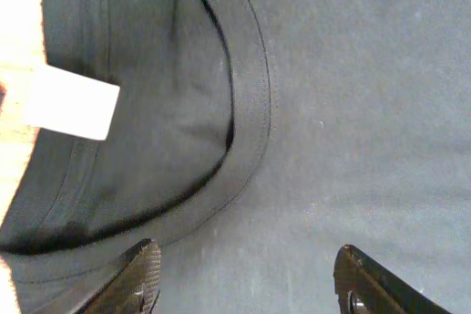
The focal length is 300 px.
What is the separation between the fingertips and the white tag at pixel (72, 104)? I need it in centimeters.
12.1 centimetres

